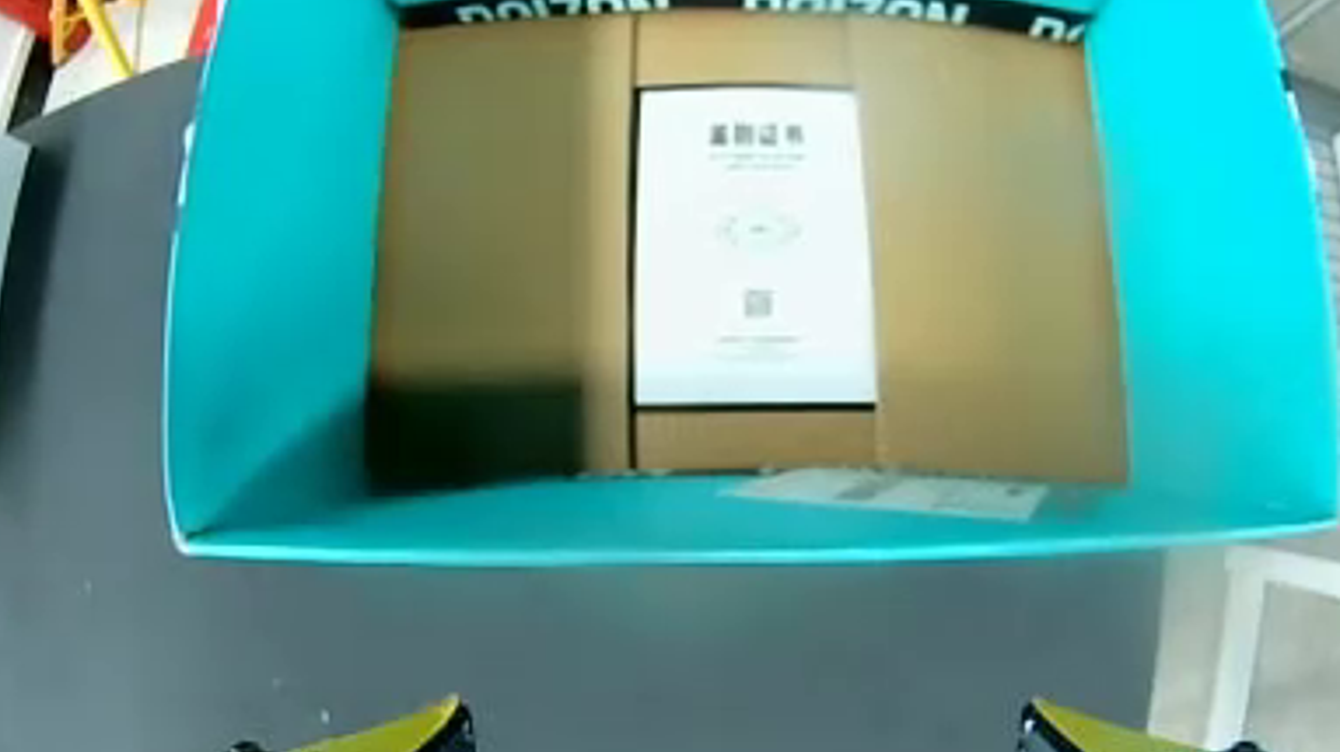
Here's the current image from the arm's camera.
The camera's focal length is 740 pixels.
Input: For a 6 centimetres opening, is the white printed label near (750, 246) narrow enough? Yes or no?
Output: no
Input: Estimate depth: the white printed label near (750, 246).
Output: 345 millimetres
